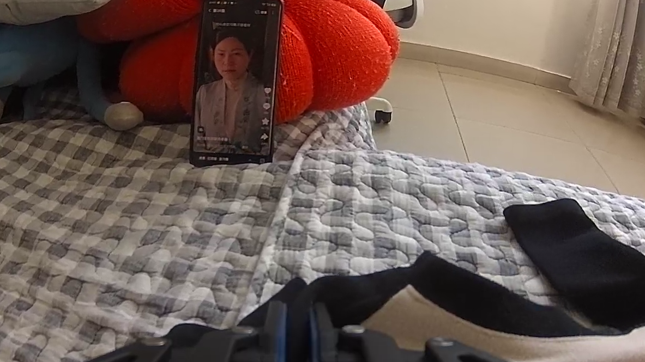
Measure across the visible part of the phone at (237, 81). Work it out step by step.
True size ≈ 7.4 cm
Edge pixels: (194, 78), (277, 84)
Apparent size = √((277 - 194)² + (84 - 78)²) = 83 px
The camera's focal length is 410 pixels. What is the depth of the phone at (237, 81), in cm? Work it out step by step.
Depth = focal length · true size / apparent size = 410 · 7.4 / 83 = 36.6 cm
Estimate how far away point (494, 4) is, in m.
1.74
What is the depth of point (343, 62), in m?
0.39
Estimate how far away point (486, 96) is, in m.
1.65
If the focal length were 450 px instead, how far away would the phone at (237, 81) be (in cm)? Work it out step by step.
Depth = focal length · true size / apparent size = 450 · 7.4 / 83 = 40.1 cm
